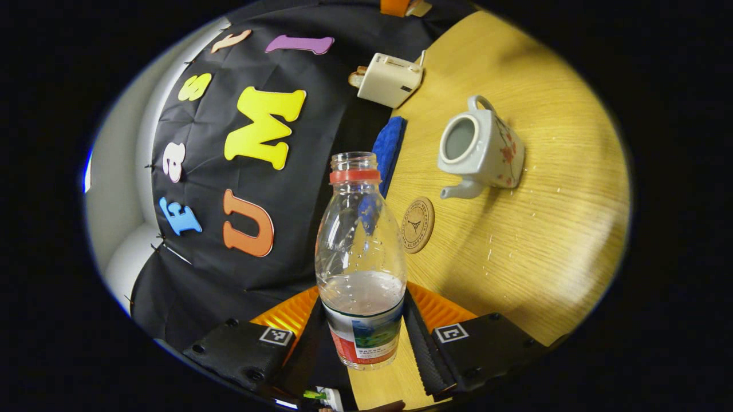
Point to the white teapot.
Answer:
[481, 150]

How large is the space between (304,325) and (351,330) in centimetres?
3.4

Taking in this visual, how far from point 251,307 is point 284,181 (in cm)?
65.2

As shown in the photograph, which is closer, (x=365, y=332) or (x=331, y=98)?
(x=365, y=332)

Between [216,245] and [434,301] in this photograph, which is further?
[216,245]

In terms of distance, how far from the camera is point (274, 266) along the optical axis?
660 millimetres

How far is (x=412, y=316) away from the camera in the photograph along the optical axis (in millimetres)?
91

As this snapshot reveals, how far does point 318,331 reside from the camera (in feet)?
0.298

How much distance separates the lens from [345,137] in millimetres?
590

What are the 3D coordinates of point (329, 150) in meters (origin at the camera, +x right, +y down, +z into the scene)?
(-0.124, -0.226, 0.591)

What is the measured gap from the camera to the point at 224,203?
2.033ft

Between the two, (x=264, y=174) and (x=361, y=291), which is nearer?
(x=361, y=291)

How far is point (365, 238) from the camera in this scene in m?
0.098

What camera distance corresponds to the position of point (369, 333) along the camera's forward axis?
3.64 inches

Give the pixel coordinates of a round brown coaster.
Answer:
[417, 224]

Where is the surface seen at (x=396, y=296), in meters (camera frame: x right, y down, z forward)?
(0.019, 0.063, 0.100)

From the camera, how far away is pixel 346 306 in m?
0.094

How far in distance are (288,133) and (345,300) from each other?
0.645m

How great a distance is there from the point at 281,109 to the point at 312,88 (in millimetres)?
144
